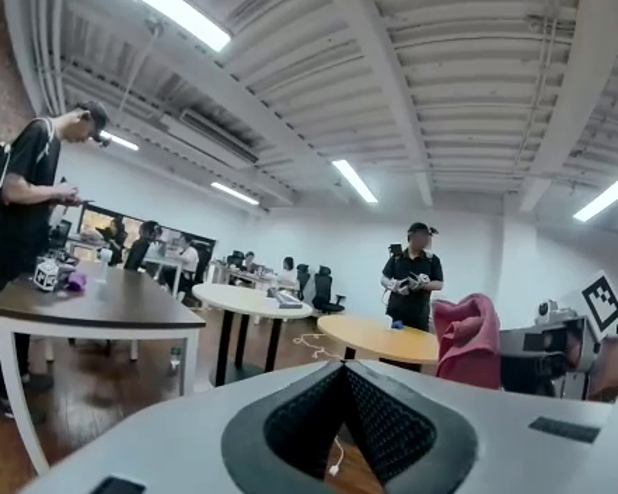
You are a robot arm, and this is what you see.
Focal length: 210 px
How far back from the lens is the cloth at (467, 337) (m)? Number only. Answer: 0.17
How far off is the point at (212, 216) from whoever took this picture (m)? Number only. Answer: 5.63
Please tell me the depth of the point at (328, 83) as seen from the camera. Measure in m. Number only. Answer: 2.00
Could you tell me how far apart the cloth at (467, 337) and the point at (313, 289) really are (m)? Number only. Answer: 4.54
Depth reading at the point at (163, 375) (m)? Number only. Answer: 1.41
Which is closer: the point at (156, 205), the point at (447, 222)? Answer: point at (447, 222)
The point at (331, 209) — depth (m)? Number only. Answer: 4.85
